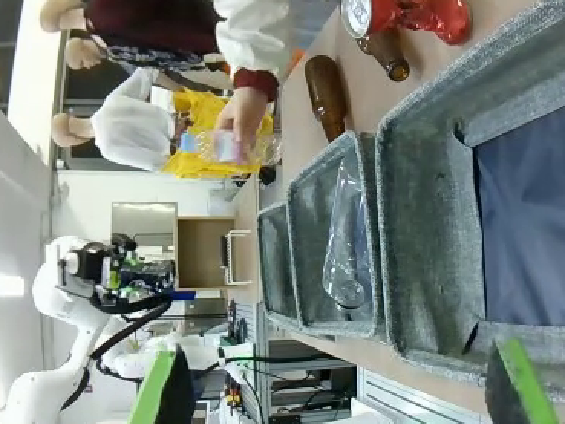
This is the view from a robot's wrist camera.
Estimate the true distance between the spot at x=19, y=2 and the spot at x=112, y=277. (in cm)

Measured point to point, the spot at x=19, y=2 and the spot at x=112, y=277 are 499.7 centimeters apart.

Kindly provide the distance between the spot at x=437, y=60 and the spot at x=268, y=253. (in cm)

The Euclidean distance from the spot at x=437, y=60 to the spot at x=268, y=253 measures 66.2 centimeters.

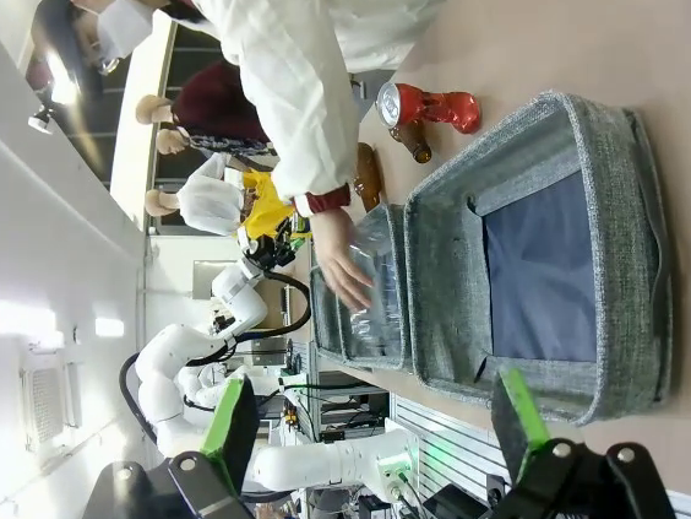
Estimate the true distance between the spot at x=347, y=360 and the spot at x=238, y=230. (in cm)

Measured point to point, the spot at x=347, y=360 and the spot at x=238, y=230 are 197.8 centimeters apart.

Kindly provide the distance between the spot at x=21, y=120 and the spot at x=212, y=135. (in cm)

The Euclidean distance from the spot at x=21, y=120 to the spot at x=212, y=135 measures 145.0 centimeters.

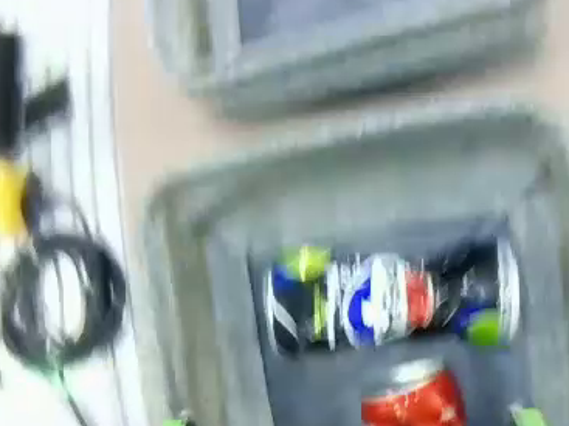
Estimate the true distance between the spot at x=492, y=203 and the spot at x=175, y=363. (in cm)

Measured point to point, the spot at x=492, y=203 and the spot at x=175, y=363 are 19.7 centimeters apart.

Kindly provide the distance between the spot at x=135, y=45 and the spot at x=166, y=411. (in cm)

The Euclidean distance from the spot at x=135, y=45 to the spot at x=166, y=411 measures 27.1 centimeters.

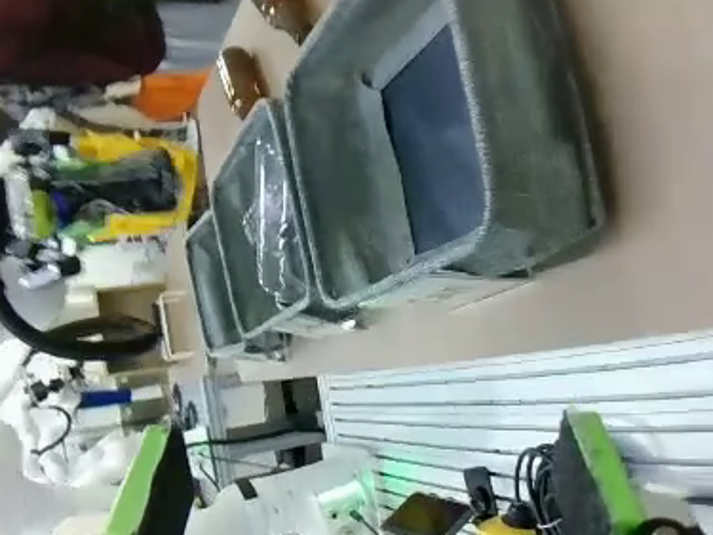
Estimate the true distance between the spot at x=499, y=254 and the spot at x=599, y=107. (in cm)

Measured point to point, the spot at x=499, y=254 and the spot at x=599, y=107 are 10.9 centimeters apart.

Kindly provide the distance between the spot at x=533, y=440 and the spot at x=493, y=389. (in cm)

The Euclidean distance from the spot at x=533, y=440 to the spot at x=493, y=389 measures 8.4 centimeters.

